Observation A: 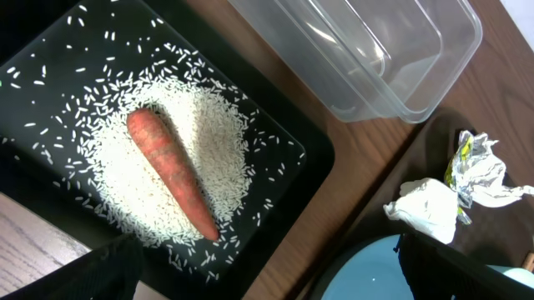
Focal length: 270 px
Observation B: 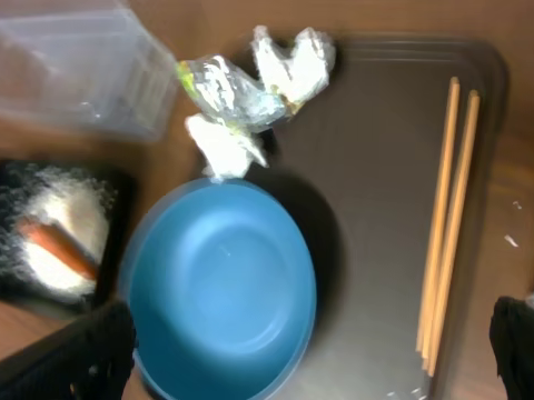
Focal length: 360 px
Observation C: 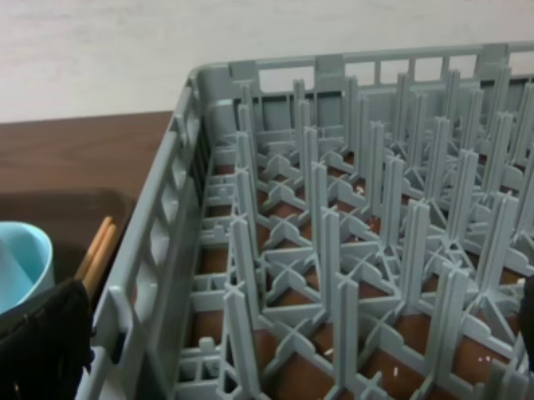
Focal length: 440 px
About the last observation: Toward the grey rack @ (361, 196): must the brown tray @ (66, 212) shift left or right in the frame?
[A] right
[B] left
[A] right
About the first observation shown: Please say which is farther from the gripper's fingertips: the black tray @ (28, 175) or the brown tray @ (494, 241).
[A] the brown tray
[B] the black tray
[A] the brown tray
